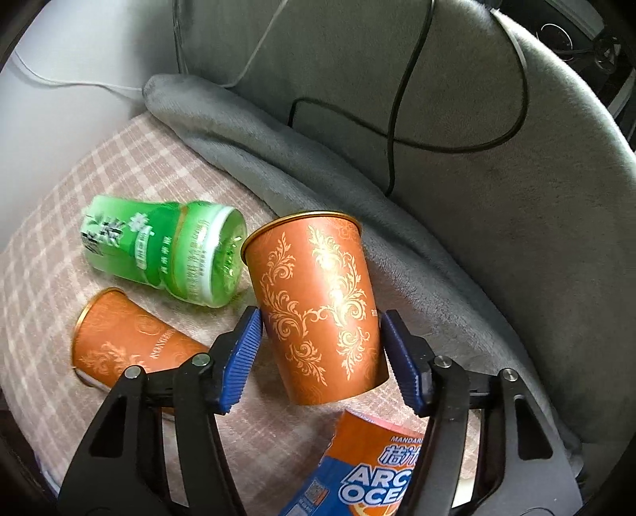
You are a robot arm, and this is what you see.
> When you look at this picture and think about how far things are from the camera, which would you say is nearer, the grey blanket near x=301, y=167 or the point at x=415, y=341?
Closer: the point at x=415, y=341
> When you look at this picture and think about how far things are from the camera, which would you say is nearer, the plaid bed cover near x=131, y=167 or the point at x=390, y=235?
Closer: the point at x=390, y=235
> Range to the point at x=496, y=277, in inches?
I'd estimate 5.2 inches.
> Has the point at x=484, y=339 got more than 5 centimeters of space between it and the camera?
Yes.
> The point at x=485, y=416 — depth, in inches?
The camera is 2.2 inches from the point at x=485, y=416.
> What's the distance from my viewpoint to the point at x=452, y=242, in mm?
Close to 146 millimeters.
